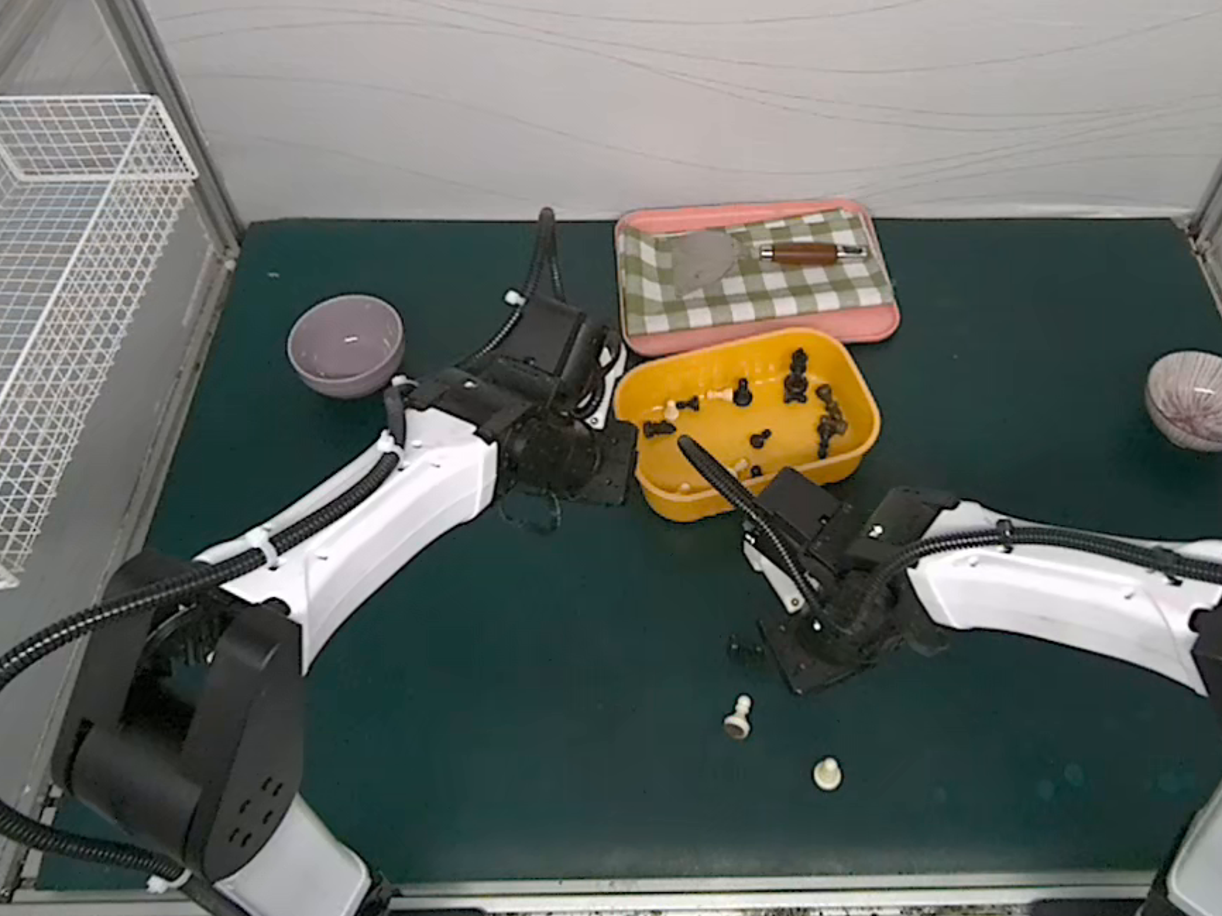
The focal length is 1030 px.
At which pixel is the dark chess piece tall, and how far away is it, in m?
(831, 421), 1.051 m
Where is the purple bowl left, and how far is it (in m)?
(349, 345), 1.078 m
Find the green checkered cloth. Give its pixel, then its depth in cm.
(747, 291), 117.0 cm
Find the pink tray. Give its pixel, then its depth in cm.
(686, 278), 117.6 cm
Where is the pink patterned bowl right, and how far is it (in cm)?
(1197, 400), 106.0 cm
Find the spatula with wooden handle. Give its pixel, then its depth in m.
(699, 257), 1.192 m
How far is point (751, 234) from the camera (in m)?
1.219
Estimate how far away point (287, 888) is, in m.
0.569
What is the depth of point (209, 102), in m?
1.121
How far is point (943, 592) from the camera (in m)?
0.608
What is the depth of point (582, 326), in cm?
71.9
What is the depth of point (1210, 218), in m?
1.246
